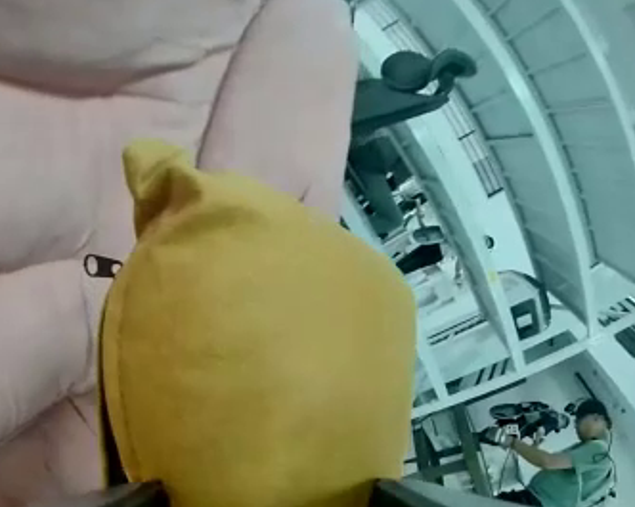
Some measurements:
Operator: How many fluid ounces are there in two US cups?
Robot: 16 fluid ounces
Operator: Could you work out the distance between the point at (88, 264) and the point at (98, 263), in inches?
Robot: 0.4 inches
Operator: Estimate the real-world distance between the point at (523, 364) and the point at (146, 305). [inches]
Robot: 66.2 inches
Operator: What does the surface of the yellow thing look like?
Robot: It is plain, smooth-looking fabric with a few creases near the top corner.
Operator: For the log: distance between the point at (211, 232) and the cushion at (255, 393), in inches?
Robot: 2.3 inches
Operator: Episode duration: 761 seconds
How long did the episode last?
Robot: 761 seconds
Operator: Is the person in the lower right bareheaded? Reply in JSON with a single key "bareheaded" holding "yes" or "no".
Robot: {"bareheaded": "no"}
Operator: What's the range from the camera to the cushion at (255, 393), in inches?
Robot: 3.3 inches
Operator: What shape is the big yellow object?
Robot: Rounded, with a small pointed corner
